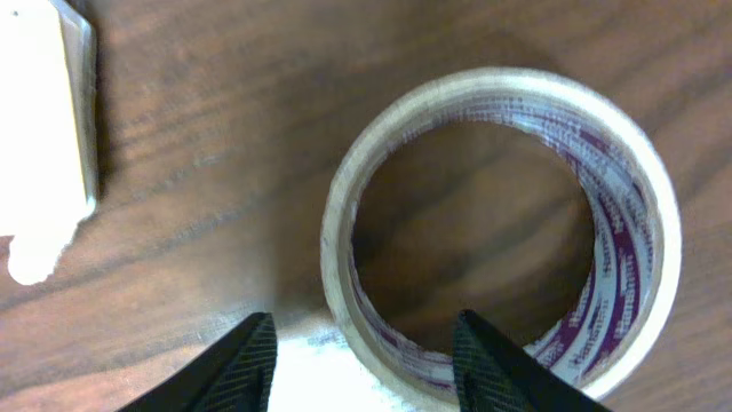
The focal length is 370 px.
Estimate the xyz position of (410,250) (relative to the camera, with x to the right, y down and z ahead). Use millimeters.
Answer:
(15, 14, 116)

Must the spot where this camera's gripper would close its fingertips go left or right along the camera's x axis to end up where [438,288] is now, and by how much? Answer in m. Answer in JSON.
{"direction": "right", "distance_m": 0.024}

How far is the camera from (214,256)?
0.383 ft

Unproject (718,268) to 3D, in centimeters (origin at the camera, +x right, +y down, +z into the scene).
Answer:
(11.3, 2.0, 11.6)

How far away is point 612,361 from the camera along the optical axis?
92mm

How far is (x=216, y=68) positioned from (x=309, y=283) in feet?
0.239

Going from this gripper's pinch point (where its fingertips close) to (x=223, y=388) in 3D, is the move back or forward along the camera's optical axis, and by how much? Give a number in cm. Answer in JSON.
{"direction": "back", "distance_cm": 3.0}

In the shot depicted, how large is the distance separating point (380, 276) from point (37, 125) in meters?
0.104

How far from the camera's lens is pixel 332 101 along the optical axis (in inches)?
4.52

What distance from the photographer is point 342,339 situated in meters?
0.118

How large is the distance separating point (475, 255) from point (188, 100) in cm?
10.2

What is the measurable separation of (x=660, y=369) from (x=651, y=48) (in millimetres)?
101

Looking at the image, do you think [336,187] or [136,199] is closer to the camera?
[336,187]

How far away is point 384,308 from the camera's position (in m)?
0.117

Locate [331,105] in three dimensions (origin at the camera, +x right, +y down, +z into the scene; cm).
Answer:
(-1.0, -3.0, 11.5)

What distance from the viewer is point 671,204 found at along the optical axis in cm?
8.9

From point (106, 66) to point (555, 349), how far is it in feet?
0.528

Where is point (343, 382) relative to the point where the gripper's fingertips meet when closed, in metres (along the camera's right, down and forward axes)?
(-0.006, 0.022, 0.023)

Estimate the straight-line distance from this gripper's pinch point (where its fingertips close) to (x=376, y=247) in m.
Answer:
0.030

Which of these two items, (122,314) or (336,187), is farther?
(122,314)

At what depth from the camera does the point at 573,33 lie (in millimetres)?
114

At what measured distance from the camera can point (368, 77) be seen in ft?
0.376

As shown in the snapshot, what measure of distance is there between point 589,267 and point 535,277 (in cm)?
1.7

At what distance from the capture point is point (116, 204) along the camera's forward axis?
0.381 feet
